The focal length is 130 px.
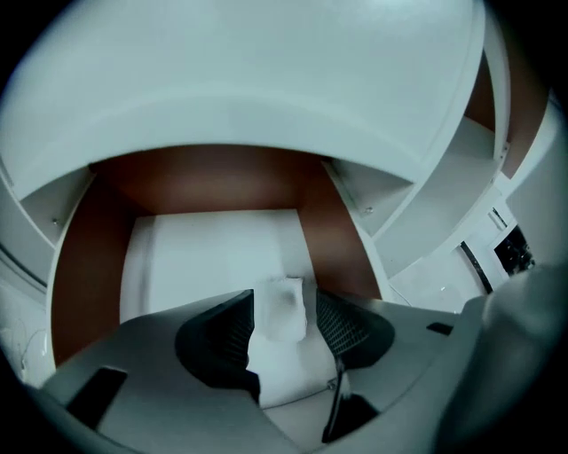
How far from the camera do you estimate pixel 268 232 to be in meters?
0.198

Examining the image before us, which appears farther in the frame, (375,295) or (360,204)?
(360,204)

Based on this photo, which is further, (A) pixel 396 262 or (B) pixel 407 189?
(A) pixel 396 262

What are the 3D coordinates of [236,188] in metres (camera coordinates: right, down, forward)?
(-0.065, -0.050, 0.171)

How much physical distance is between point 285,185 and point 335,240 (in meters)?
0.099

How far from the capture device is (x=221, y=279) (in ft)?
0.521

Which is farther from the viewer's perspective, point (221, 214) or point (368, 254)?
point (221, 214)

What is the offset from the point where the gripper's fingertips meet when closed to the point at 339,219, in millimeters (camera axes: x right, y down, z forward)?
(47, -60, 19)

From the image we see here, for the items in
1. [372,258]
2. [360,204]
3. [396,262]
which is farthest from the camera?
[396,262]

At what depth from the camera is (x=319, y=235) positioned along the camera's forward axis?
166 millimetres

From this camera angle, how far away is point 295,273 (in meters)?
0.176

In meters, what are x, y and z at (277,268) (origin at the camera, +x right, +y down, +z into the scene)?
(-0.010, 0.058, 0.176)

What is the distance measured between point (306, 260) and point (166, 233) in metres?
0.223

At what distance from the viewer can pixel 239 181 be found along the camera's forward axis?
162 millimetres

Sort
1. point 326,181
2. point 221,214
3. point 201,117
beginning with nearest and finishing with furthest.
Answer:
point 201,117 < point 326,181 < point 221,214

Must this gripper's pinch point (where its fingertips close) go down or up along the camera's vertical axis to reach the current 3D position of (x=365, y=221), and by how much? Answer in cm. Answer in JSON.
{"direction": "up", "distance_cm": 5.7}

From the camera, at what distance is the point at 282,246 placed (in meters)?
0.190

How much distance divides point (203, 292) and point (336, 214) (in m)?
0.187

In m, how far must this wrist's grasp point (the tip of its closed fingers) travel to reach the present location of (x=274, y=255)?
0.077

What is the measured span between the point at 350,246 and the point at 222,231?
0.557 feet

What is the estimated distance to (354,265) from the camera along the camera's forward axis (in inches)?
4.39

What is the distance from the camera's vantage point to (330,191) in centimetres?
13.8

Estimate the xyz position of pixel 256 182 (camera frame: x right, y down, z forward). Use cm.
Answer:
(-3.7, -5.7, 16.8)

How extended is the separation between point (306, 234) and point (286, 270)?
60mm

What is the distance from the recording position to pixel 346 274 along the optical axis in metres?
0.121

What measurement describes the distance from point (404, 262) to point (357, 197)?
1.917 ft

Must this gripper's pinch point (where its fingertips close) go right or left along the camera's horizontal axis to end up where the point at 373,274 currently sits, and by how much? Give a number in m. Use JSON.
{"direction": "right", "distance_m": 0.062}
